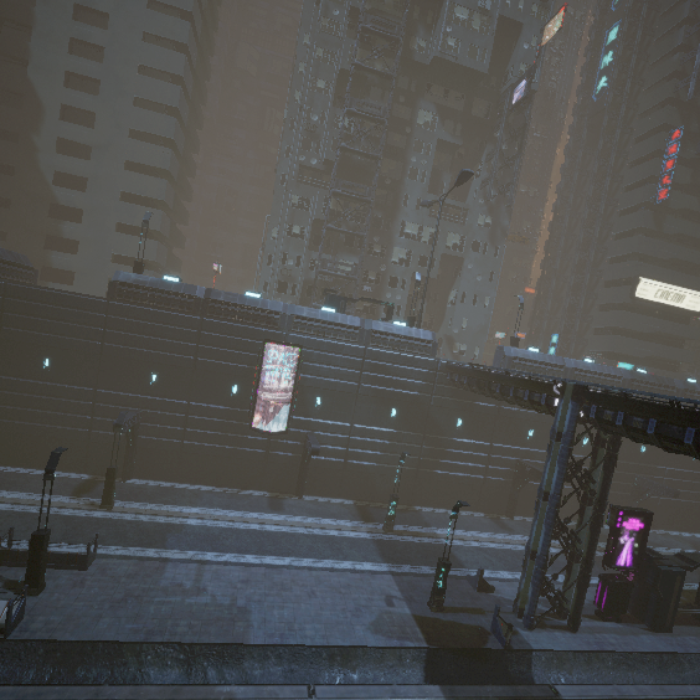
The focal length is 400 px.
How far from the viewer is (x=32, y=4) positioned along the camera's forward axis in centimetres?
3699

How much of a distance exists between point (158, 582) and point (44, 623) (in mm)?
4204

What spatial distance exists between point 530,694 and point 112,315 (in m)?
30.1

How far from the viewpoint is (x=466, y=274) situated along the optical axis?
4688 centimetres

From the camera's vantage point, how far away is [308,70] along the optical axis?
44.9 m

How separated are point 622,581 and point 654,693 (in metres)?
4.89

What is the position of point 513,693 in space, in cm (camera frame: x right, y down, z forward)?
(639, 1345, 1510)

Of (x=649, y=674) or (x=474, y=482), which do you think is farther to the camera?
(x=474, y=482)

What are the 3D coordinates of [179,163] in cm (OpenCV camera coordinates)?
(-1993, -2170, 4695)

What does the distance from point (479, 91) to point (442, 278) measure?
67.8 ft

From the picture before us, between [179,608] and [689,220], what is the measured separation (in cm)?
6653

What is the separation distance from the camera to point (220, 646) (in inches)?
566

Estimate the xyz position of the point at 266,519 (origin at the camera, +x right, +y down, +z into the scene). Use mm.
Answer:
(-5344, 10836, 24749)

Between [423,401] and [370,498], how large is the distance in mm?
8743

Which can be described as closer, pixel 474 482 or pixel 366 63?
pixel 474 482

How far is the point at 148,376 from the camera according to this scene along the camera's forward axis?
88.9 ft

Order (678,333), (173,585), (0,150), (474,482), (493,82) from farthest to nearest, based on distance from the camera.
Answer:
1. (678,333)
2. (493,82)
3. (0,150)
4. (474,482)
5. (173,585)

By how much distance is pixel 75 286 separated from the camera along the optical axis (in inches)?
1514

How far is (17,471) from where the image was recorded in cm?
2510

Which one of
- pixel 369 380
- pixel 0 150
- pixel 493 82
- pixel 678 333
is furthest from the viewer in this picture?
pixel 678 333

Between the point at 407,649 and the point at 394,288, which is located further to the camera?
the point at 394,288

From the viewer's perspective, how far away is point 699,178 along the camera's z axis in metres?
49.7

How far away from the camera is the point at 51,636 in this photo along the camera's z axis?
13.3m
